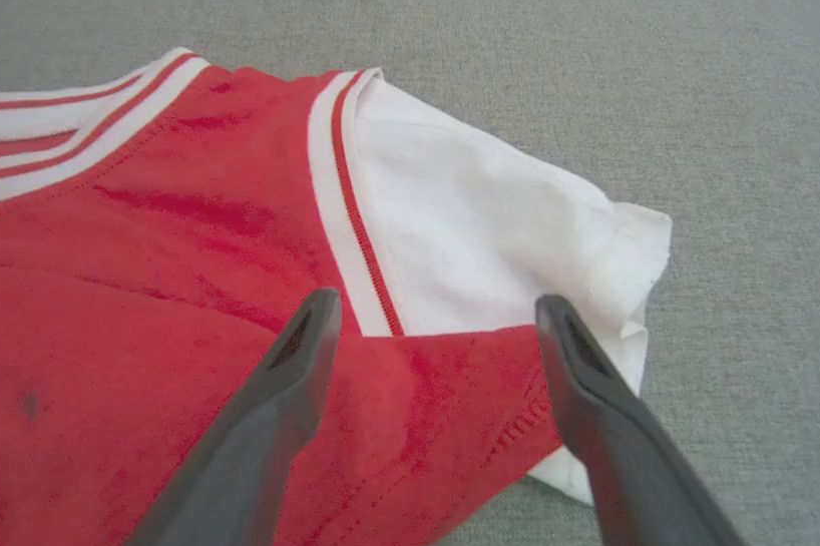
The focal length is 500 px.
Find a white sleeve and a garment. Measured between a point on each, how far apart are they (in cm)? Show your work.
White sleeve: at (495, 232), depth: about 15.8 cm
Garment: at (85, 237), depth: about 15.9 cm
Offset across the image: about 13.3 cm
Depth offset = 15.9 - 15.8 = 0.1 cm
Straight-line distance = sqrt(offset across the image^2 + depth offset^2) = sqrt(13.3^2 + 0.1^2) = 13.3 cm
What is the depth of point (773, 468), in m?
0.146
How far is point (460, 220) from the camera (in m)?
0.161
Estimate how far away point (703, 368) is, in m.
0.158
